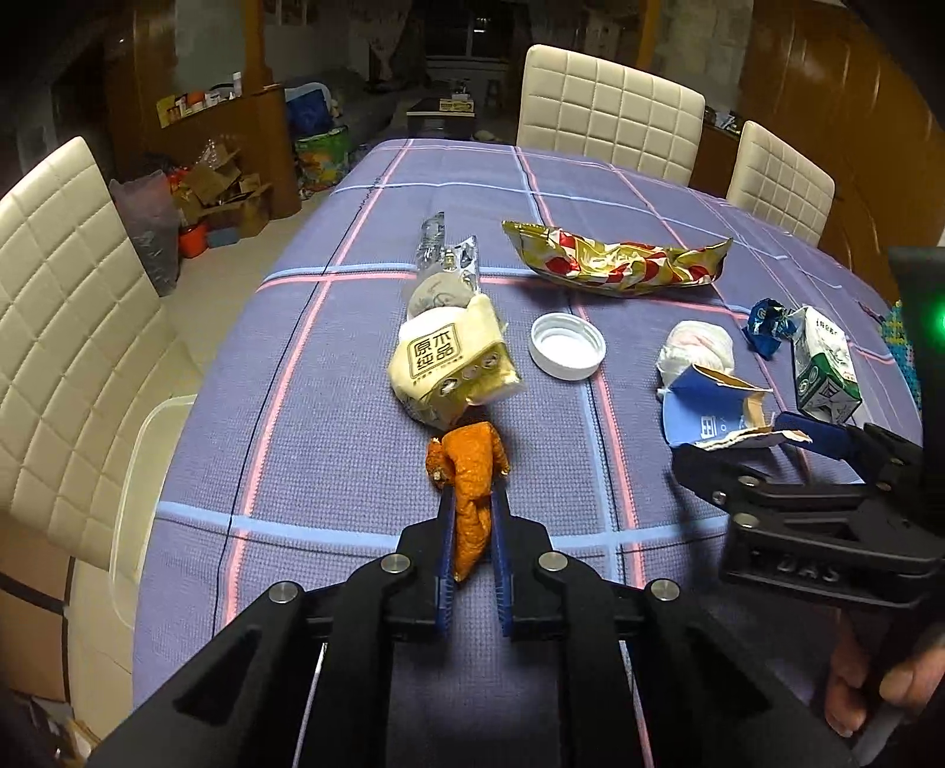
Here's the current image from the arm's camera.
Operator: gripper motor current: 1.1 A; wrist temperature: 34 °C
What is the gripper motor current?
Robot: 1.1 A
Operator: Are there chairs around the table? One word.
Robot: Yes
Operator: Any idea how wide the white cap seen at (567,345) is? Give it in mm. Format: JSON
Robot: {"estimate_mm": 40}
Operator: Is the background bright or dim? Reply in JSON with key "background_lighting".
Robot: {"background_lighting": "dim"}
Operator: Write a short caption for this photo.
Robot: A black gripper handles a scrap among wrappers and other litter on a checked tablecloth.
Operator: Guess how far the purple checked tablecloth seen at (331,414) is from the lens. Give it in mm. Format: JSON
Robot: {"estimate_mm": 156}
